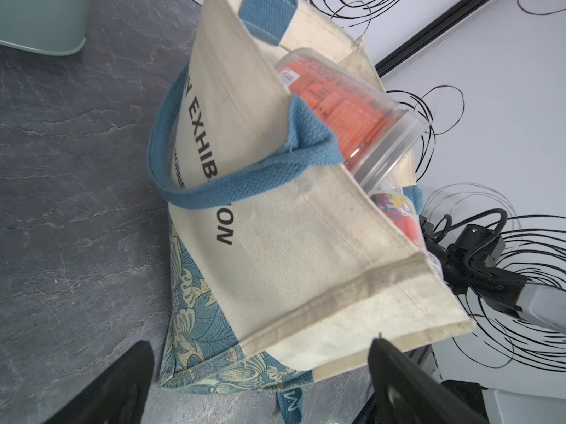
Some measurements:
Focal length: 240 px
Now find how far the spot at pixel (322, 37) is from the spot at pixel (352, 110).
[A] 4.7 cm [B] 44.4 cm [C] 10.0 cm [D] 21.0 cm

C

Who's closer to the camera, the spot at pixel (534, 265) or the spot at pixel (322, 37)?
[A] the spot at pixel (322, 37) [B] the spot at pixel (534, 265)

A

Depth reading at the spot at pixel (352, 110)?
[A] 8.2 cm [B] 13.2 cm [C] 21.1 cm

B

